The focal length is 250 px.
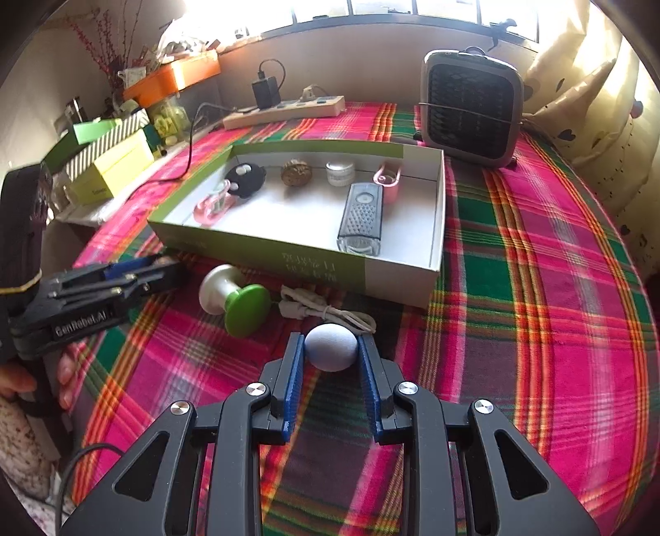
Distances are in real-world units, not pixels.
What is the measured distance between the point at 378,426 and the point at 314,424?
0.187 ft

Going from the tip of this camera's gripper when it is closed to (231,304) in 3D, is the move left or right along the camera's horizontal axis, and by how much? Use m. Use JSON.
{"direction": "left", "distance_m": 0.051}

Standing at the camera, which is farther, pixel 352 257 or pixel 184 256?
pixel 184 256

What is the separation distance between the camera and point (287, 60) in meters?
0.44

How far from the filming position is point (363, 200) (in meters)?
0.17

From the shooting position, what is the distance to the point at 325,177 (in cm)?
24.1

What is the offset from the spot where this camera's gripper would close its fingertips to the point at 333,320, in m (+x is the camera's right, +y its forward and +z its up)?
(0.002, 0.010, 0.012)

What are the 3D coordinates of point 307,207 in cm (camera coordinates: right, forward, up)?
(-1.8, 21.3, 6.0)

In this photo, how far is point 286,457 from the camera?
0.329ft

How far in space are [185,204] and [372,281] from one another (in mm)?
208

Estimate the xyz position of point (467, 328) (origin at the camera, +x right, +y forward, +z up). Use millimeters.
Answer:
(80, 129, -30)

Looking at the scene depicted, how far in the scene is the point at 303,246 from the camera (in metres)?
0.13

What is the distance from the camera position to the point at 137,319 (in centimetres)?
16.5

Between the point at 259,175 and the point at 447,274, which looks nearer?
the point at 447,274

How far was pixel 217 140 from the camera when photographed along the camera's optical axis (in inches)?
16.33

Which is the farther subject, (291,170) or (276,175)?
(276,175)

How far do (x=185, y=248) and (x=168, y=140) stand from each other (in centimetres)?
52.2

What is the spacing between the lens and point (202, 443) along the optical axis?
6.1 centimetres

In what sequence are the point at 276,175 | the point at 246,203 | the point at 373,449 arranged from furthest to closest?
the point at 276,175
the point at 246,203
the point at 373,449

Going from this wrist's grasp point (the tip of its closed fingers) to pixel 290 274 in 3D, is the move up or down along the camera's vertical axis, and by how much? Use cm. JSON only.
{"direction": "up", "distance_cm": 3.8}

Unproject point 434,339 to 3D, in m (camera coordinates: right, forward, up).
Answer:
(0.059, 0.129, -0.035)

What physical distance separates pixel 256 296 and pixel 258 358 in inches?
1.42

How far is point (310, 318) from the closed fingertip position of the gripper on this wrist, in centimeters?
2.5

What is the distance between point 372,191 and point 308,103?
0.34 m

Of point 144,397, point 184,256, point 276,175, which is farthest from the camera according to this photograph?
point 276,175

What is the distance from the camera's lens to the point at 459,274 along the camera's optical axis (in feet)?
0.50

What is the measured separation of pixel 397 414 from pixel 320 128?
1.285 feet
